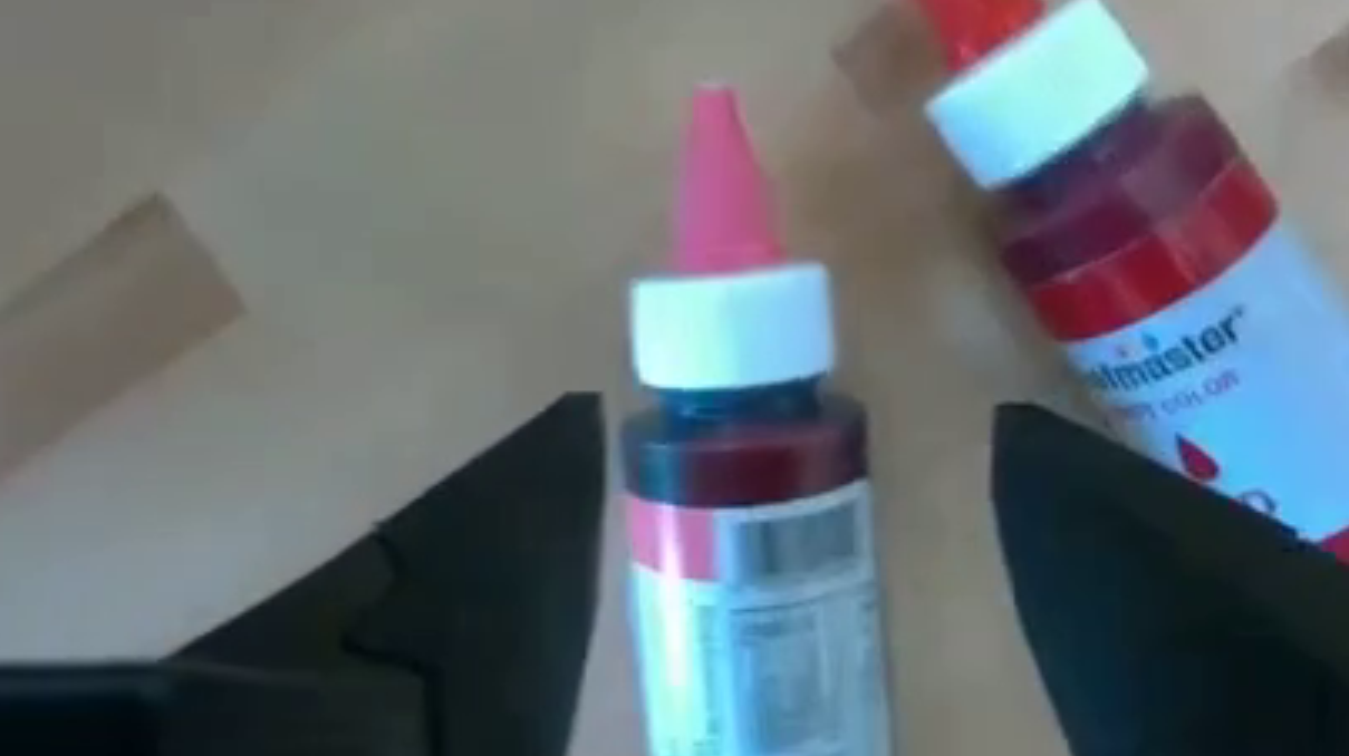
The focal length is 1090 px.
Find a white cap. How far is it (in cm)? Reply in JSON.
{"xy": [1062, 78], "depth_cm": 13.7}
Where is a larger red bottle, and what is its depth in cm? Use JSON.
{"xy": [1223, 356], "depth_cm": 13.5}
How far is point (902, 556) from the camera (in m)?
0.169
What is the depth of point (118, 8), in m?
0.164
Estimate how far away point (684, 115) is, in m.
0.165
